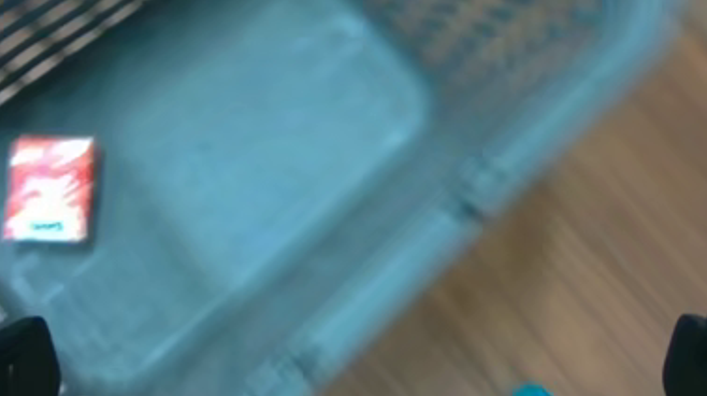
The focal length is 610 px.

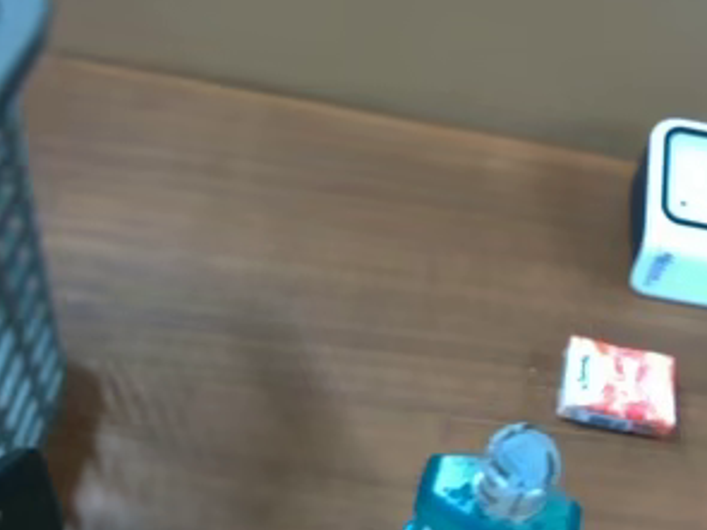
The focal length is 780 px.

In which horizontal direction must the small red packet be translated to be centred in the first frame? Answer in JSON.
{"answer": "right"}

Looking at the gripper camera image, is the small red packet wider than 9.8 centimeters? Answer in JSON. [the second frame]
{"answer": false}

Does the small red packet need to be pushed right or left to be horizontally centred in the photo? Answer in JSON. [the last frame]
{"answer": "left"}

